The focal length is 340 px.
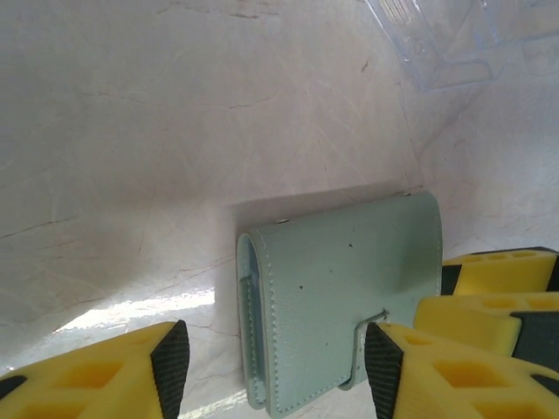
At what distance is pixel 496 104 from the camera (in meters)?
0.208

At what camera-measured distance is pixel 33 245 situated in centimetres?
8.9

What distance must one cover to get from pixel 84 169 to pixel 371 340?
0.289 feet

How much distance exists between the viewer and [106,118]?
92 millimetres

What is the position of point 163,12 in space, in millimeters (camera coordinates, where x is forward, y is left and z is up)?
(93, 30, 54)

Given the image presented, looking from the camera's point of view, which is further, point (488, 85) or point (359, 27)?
point (488, 85)

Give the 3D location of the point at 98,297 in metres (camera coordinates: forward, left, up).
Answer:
(0.102, 0.053, -0.026)

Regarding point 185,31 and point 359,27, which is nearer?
point 185,31

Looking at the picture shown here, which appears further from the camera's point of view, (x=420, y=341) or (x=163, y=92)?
(x=163, y=92)

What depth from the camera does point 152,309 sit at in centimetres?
11.3

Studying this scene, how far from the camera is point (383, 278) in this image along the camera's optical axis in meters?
0.147

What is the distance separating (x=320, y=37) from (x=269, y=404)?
13.5cm

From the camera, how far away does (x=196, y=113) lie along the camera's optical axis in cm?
10.5

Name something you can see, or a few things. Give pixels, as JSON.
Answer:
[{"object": "clear plastic tray", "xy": [455, 43]}]

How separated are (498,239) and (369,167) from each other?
0.171 metres

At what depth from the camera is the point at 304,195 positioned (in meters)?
0.138

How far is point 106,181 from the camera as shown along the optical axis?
9.6 cm

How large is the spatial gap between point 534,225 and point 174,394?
0.332 metres
